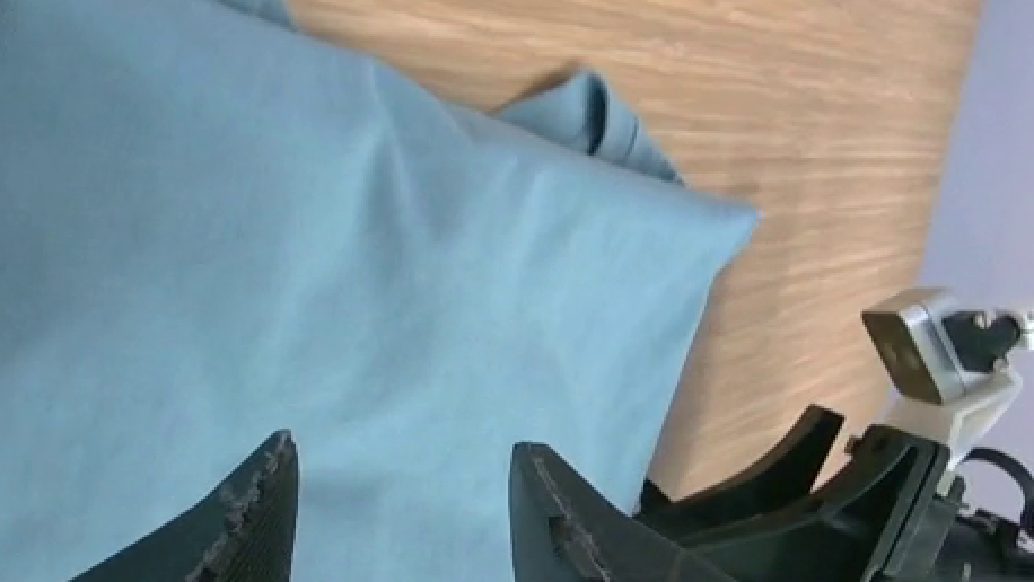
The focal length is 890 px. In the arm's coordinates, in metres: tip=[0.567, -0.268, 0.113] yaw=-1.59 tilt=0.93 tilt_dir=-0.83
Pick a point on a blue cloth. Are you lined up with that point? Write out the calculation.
Blue cloth: at (193, 228)
Going straight down, the gripper lands at: (192, 359)
Offset right in the picture ≈ 0.002 m
Offset up in the picture ≈ 0.028 m
Picture right, in the arm's axes = (cos(yaw), sin(yaw)) = (cos(-1.59), sin(-1.59)) = (-0.019, -1.000)
Picture up, in the arm's axes = (-sin(yaw), cos(yaw)) = (1.000, -0.019)
Move = offset right × picture right + offset up × picture up = 0.002 × (-0.019, -1.000) + 0.028 × (1.000, -0.019) = (0.028, -0.003) m
Goal = tip + move = (0.567, -0.268) + (0.028, -0.003) = (0.595, -0.271) m
Distance to move = √(0.028² + (-0.003)²) = 0.028 m
Lined up (within 0.02 m)? 0.028 ≥ 0.02, so no
